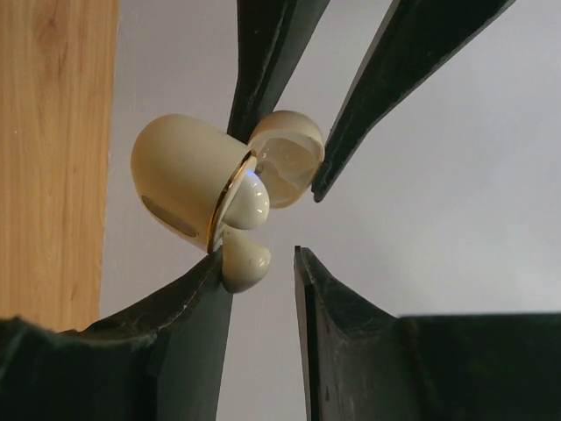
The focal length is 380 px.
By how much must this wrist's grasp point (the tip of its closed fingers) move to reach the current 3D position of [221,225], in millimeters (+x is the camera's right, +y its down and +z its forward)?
(-11, -13, -41)

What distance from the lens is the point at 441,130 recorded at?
20.44 inches

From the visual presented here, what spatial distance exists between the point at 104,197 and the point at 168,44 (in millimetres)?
216

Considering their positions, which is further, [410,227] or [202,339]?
[410,227]

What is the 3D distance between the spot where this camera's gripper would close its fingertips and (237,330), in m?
0.453

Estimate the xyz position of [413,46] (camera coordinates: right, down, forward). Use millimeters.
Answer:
(32, -39, 89)

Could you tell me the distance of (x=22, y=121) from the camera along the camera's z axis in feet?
0.956

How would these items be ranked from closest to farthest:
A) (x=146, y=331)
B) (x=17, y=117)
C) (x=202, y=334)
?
(x=146, y=331) < (x=202, y=334) < (x=17, y=117)

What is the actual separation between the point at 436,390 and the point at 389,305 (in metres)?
0.581

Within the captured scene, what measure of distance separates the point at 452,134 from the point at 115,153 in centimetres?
46.0

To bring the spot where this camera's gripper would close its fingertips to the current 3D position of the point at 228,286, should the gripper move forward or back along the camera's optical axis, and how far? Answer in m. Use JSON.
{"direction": "back", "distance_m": 0.025}

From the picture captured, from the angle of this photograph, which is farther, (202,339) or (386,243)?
(386,243)

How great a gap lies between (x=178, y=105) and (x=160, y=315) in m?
0.449

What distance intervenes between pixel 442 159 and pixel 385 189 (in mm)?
90

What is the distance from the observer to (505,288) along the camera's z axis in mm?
586

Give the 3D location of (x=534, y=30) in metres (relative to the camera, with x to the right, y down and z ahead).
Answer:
(0.340, -0.241, 0.498)

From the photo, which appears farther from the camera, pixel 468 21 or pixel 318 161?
pixel 318 161

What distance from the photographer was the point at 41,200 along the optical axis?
13.25 inches

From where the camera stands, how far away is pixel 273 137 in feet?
0.338

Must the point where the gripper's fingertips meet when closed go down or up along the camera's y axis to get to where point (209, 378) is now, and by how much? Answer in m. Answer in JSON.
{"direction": "down", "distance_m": 0.027}

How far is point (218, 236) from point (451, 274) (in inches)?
21.50

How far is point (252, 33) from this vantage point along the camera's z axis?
0.097 meters

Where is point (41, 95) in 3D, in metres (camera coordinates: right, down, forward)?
(-0.201, -0.097, 0.312)

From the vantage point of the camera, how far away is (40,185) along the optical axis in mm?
333

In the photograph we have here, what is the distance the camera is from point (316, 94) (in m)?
0.495

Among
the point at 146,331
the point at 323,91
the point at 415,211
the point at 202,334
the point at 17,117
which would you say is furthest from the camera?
the point at 415,211

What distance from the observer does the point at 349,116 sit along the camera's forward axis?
10.2cm
